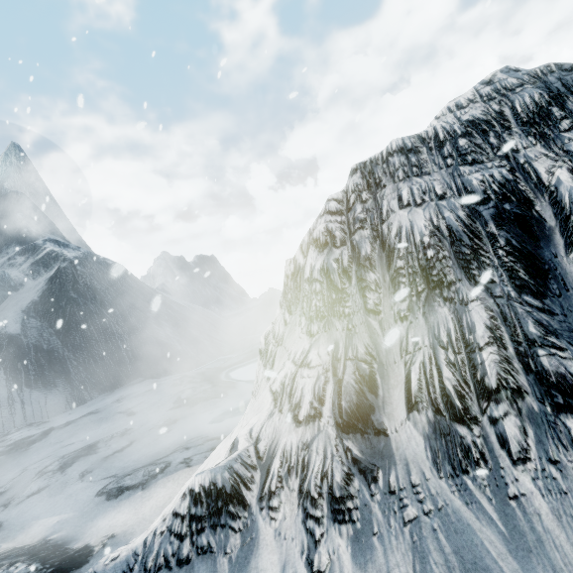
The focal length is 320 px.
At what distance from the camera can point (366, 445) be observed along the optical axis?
2.86 meters

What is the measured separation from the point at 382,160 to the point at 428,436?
150 inches

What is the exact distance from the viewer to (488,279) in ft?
10.5

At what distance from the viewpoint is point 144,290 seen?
26.5m

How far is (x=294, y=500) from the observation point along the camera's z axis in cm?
281

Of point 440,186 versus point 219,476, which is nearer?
point 219,476

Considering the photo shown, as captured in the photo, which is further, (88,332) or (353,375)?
(88,332)

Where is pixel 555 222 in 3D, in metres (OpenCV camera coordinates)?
(2.82, -0.67, 3.33)

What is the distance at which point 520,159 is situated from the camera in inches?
150

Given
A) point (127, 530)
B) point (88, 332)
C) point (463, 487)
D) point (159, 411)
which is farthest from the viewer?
point (88, 332)

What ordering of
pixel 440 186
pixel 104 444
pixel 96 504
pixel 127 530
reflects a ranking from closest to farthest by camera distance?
pixel 440 186, pixel 127 530, pixel 96 504, pixel 104 444

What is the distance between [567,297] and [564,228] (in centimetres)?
76

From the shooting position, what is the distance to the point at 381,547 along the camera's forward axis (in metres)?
2.32

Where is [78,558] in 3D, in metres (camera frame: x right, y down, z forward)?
(-2.91, 3.81, 4.50)

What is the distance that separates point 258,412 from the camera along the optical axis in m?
3.92

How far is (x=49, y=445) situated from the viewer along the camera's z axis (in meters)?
11.5

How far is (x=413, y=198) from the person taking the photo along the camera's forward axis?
4081 millimetres

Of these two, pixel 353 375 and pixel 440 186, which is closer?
pixel 353 375

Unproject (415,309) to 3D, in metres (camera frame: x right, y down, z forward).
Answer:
(1.38, 0.24, 3.39)

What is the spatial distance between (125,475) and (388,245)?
7.42 metres

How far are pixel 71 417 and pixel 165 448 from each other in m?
8.77

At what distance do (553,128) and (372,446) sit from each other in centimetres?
426

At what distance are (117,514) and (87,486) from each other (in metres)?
2.17
